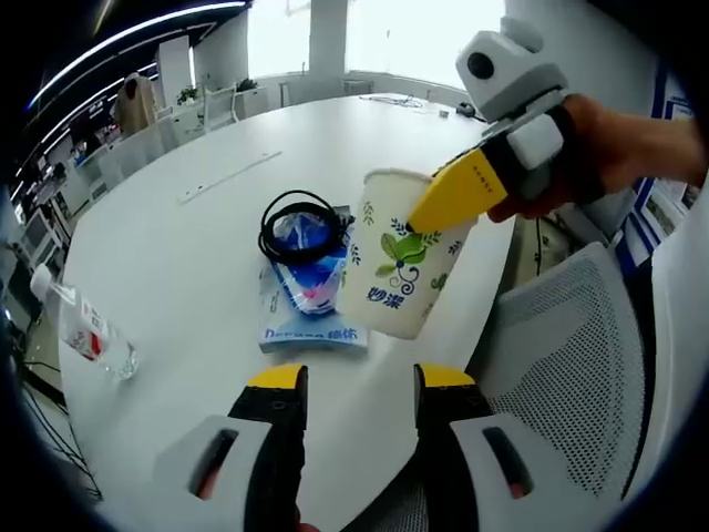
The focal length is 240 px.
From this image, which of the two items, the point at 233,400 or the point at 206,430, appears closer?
the point at 206,430

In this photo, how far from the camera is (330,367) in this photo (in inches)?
8.12

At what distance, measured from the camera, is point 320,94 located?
5.052 feet

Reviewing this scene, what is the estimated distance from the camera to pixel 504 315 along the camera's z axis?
0.824ft

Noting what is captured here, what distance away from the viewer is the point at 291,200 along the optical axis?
386 millimetres

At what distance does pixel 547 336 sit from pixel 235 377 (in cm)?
31.8

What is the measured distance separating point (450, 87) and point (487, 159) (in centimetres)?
256.1

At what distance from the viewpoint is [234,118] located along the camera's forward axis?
6.321 ft

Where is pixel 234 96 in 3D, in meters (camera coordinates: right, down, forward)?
(-1.378, -1.800, 1.754)

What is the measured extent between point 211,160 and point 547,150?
0.746 m

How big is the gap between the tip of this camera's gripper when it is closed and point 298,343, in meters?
0.095

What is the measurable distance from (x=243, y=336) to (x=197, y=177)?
0.482 meters

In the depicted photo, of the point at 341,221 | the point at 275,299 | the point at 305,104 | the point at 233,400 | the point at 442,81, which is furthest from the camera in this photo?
the point at 442,81

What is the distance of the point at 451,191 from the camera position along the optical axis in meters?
0.095

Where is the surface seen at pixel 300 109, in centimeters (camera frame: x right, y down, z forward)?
(-31.2, -78.8, 97.2)

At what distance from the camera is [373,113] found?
91.5cm

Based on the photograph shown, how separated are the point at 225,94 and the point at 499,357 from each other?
2.817 meters

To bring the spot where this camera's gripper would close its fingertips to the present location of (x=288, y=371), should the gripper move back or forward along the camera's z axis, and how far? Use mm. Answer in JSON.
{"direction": "back", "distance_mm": 28}

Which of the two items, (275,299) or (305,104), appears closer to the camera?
(275,299)

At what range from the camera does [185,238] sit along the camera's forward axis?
0.311m

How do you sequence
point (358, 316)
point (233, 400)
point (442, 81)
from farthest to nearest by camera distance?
point (442, 81), point (233, 400), point (358, 316)

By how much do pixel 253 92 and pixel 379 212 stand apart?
3.653 m

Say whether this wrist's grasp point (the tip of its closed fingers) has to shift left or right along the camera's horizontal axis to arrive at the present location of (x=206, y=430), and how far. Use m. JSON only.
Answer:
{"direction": "left", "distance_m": 0.041}

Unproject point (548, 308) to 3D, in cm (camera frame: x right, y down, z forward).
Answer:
(20.3, 4.9, 19.0)

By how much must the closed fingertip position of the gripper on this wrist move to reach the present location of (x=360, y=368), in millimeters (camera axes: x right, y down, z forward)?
(1, 49, 83)

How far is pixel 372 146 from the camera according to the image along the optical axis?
581mm
